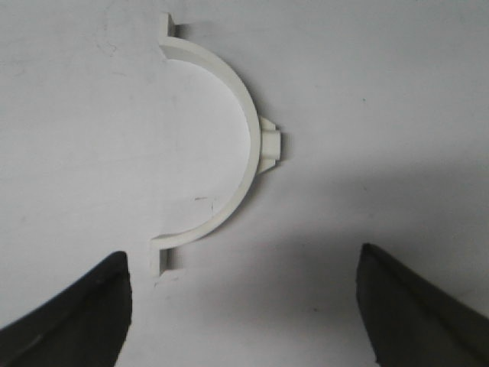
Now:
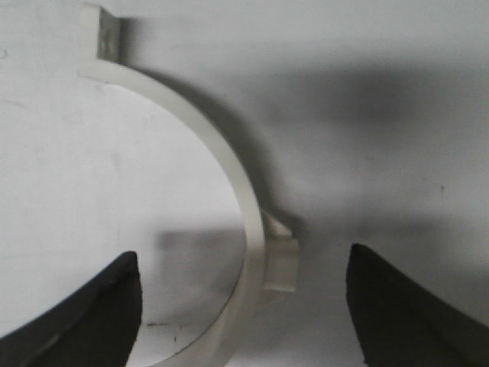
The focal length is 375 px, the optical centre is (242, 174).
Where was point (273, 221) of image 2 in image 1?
[264, 120]
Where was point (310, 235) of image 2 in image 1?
[291, 136]
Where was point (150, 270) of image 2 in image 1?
[195, 163]
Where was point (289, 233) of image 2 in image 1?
[274, 126]
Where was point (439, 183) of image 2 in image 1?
[365, 98]
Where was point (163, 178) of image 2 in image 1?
[201, 108]
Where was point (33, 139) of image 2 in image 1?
[129, 91]
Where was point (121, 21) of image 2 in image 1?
[176, 26]
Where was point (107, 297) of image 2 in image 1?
on the gripper
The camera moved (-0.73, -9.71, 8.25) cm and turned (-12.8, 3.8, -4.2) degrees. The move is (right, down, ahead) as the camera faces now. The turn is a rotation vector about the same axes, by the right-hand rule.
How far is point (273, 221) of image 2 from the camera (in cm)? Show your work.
Match in image 1: (264, 120)
Lens distortion: small
Without the rotation = (264, 120) rotated by (12.8, -3.8, 4.2) degrees = (247, 31)
Parallax in y = 31 - 221 = -190 px
Pixels from centre = 31 - 174 = -143 px
Depth = (focal length · move down - pixels from centre · move ahead) / parallax = (375 · (-9.71) - (-143) · 8.25) / (-190) = (-3641.25 - (-1179.75)) / (-190) = -2461.5 / (-190) = 13.0 cm
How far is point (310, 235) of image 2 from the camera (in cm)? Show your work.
Match in image 1: (291, 136)
Lens distortion: small
Without the rotation = (291, 136) rotated by (12.8, -3.8, 4.2) degrees = (273, 52)
Parallax in y = 52 - 235 = -183 px
Pixels from centre = 52 - 174 = -122 px
Depth = (focal length · move down - pixels from centre · move ahead) / parallax = (375 · (-9.71) - (-122) · 8.25) / (-183) = (-3641.25 - (-1006.5)) / (-183) = -2634.75 / (-183) = 14.4 cm
